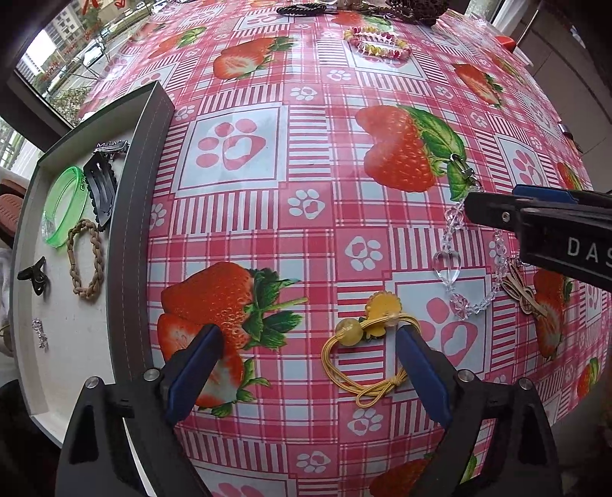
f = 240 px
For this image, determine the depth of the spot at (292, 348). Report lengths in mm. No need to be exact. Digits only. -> 114
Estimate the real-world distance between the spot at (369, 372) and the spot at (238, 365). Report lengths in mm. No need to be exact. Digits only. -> 69
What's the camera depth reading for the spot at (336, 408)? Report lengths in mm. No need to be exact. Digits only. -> 108
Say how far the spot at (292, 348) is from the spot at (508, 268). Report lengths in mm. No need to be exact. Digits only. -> 150
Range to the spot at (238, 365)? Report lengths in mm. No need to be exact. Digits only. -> 112
